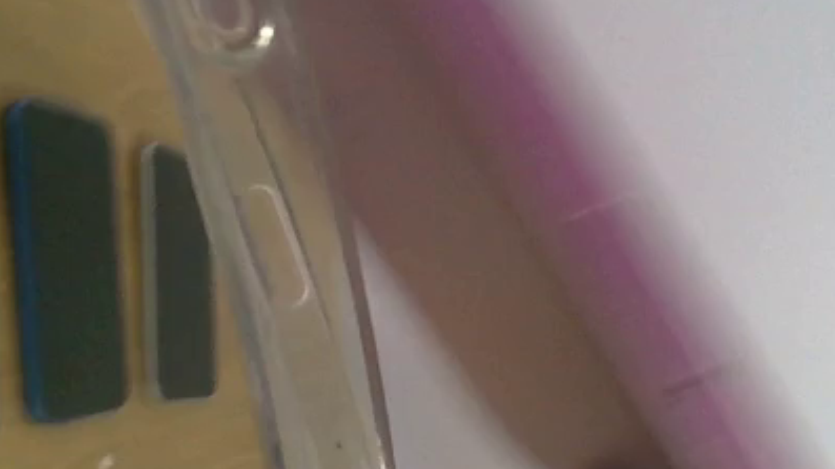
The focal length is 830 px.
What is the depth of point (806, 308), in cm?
67.4
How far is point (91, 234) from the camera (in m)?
0.399
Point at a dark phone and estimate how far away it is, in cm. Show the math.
Pixel: (179, 297)
Endpoints: (175, 151), (181, 397)
Size in pixels = √((181 − 175)² + (397 − 151)²) = 246 px
Real size ≈ 14.2 cm
Depth = focal length × real size ÷ size in pixels = 830 × 14.2 ÷ 246 = 47.9 cm
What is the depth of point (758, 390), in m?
0.685
